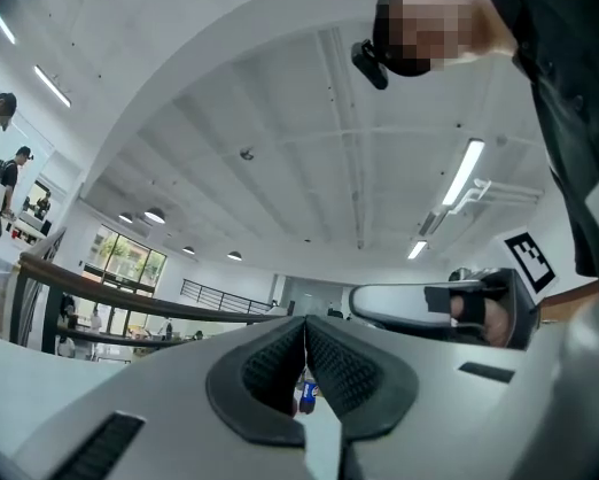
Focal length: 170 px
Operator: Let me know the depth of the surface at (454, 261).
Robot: 406.6 centimeters
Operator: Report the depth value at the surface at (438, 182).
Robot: 246.2 centimeters
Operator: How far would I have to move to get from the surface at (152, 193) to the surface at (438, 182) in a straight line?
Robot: 771.9 centimeters
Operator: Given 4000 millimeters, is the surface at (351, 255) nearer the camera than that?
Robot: No
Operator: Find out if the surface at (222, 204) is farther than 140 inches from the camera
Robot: Yes
